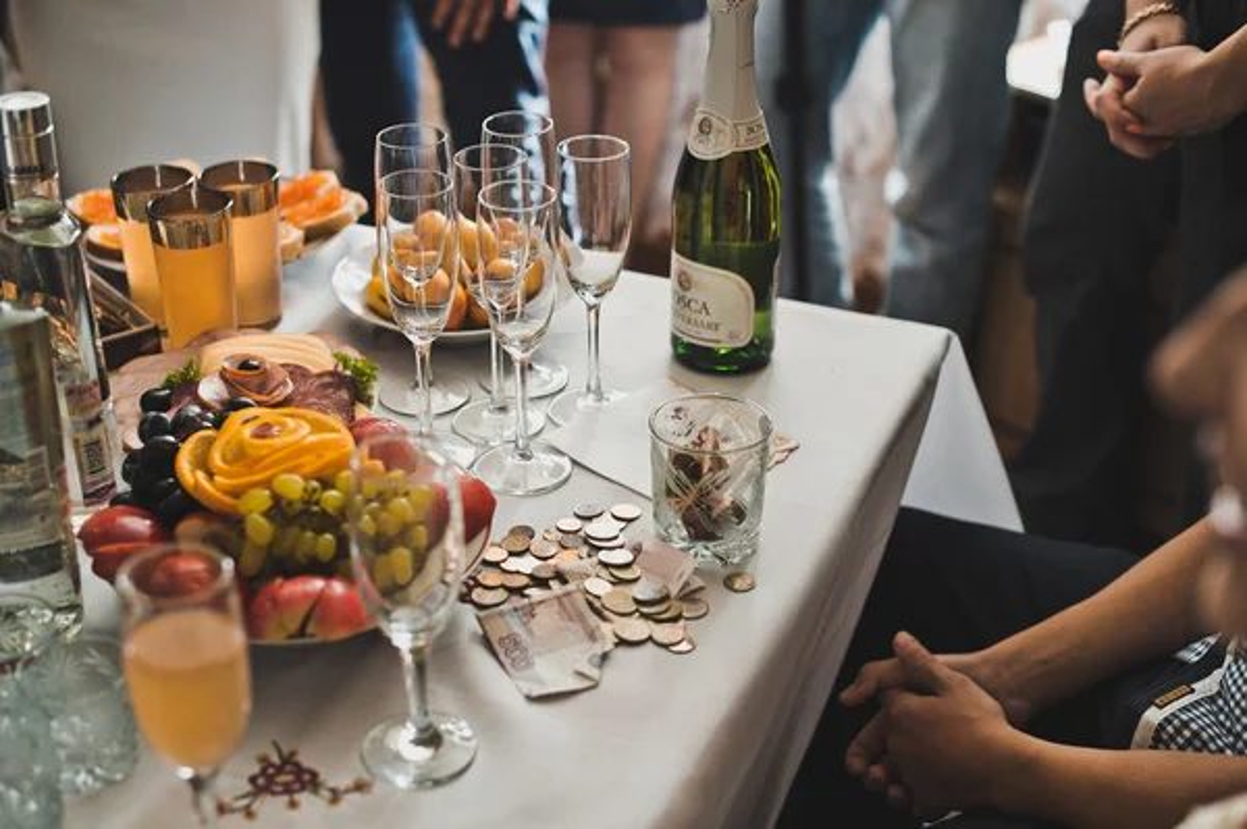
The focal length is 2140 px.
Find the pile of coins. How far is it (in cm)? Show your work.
Location: (591, 572)
Opposite edges: (487, 547), (707, 611)
Apparent size = sqrt((707 - 487)^2 + (611 - 547)^2) = 229 px
Physical size: about 14.2 cm
Distance from the camera = focal length * physical size / apparent size = 2140 * 14.2 / 229 = 132.7 cm
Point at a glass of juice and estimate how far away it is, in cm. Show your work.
Location: (252, 237)
Opposite edges: (242, 163), (264, 327)
Apparent size = sqrt((264 - 242)^2 + (327 - 163)^2) = 165 px
Physical size: about 12.4 cm
Distance from the camera = focal length * physical size / apparent size = 2140 * 12.4 / 165 = 160.8 cm
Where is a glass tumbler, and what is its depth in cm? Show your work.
Location: (709, 474)
Opposite edges: (707, 395), (713, 564)
Apparent size = sqrt((713 - 707)^2 + (564 - 395)^2) = 169 px
Physical size: about 10.5 cm
Distance from the camera = focal length * physical size / apparent size = 2140 * 10.5 / 169 = 133.0 cm
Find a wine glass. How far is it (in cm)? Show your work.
Location: (412, 597)
Opposite edges: (400, 435), (420, 788)
Apparent size = sqrt((420 - 400)^2 + (788 - 435)^2) = 354 px
Physical size: about 18.2 cm
Distance from the camera = focal length * physical size / apparent size = 2140 * 18.2 / 354 = 110.0 cm
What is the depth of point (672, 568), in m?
1.311
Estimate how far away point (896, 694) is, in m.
1.462
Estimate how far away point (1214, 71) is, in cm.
185.5
